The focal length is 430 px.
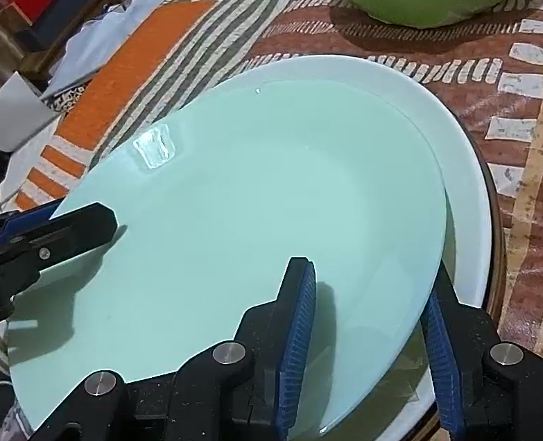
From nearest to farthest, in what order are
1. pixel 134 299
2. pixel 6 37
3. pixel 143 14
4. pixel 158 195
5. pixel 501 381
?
1. pixel 501 381
2. pixel 134 299
3. pixel 158 195
4. pixel 143 14
5. pixel 6 37

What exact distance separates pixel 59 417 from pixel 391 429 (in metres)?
0.083

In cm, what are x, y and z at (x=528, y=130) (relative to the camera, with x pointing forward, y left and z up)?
(14.1, -9.8, 3.3)

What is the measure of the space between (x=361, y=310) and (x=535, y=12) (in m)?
0.183

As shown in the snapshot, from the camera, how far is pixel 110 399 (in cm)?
7.2

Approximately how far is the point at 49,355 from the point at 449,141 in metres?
0.179

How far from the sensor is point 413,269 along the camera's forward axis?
0.359ft

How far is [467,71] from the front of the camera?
169 mm

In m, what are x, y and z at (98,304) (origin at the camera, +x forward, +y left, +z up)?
(0.167, 0.073, -0.036)

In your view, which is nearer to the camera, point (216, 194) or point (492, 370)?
point (492, 370)

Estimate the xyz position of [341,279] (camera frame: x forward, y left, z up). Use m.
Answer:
(0.129, -0.021, -0.018)

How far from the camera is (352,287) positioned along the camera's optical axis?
0.409 feet

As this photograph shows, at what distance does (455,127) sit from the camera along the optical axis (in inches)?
5.40

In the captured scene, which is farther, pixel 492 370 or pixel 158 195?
pixel 158 195

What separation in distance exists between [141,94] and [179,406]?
0.308 meters

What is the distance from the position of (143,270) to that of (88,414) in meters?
0.102

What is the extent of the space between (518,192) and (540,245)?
22 millimetres

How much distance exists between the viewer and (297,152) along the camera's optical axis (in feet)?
0.525

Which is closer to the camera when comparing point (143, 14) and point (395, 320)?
point (395, 320)

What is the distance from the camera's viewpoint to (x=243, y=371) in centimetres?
7.9

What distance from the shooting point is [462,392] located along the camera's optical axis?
69mm

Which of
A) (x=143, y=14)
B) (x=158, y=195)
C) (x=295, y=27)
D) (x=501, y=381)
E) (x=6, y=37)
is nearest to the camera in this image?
(x=501, y=381)

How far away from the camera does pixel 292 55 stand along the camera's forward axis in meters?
0.243
